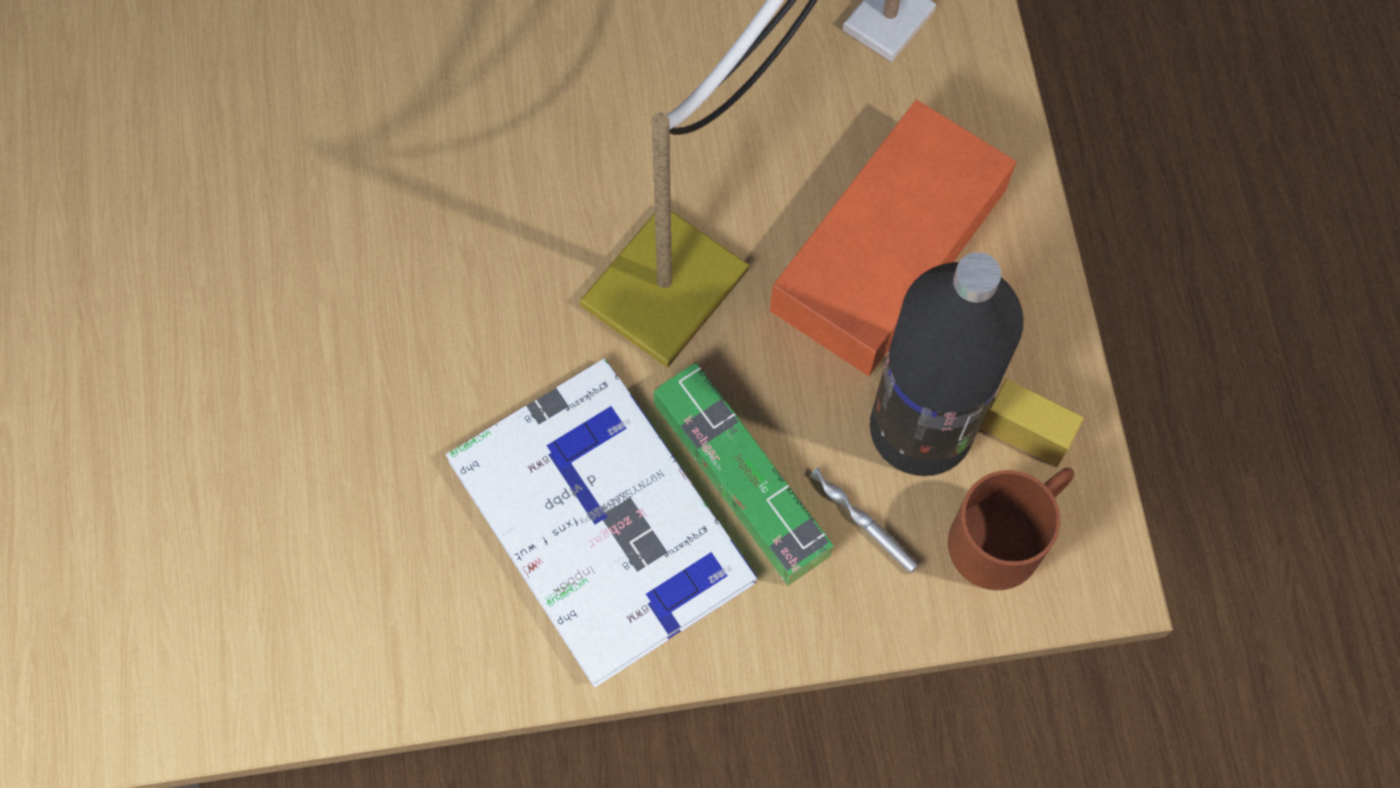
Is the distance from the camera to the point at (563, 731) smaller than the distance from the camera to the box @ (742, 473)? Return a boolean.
false
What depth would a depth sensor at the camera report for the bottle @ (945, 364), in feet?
about 4.2 ft
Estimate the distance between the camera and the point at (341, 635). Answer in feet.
about 4.7 ft
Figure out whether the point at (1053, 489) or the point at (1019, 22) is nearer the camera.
the point at (1053, 489)
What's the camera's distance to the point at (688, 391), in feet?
about 4.9 ft
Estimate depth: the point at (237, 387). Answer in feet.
about 5.0 ft
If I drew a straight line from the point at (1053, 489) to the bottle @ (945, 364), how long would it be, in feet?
about 0.7 ft
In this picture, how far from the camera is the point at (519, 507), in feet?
about 4.8 ft
